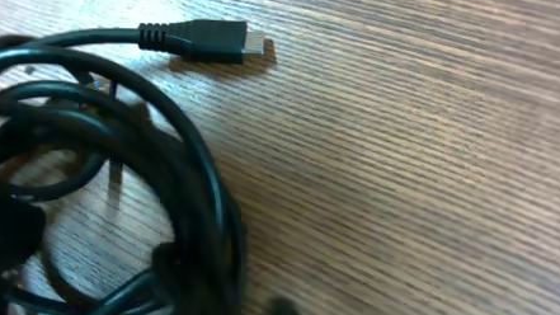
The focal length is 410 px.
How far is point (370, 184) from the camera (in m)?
0.13
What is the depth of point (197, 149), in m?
0.13
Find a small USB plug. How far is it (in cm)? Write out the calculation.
Position in the image: (213, 41)
Edge pixels: (139, 37), (264, 43)
Span in pixels = sqrt((264 - 139)**2 + (43 - 37)**2) = 125 px
Actual span ~ 4.5 cm
Depth = focal length * actual span / span in pixels = 410 * 4.5 / 125 = 14.8 cm
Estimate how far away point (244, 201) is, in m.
0.14
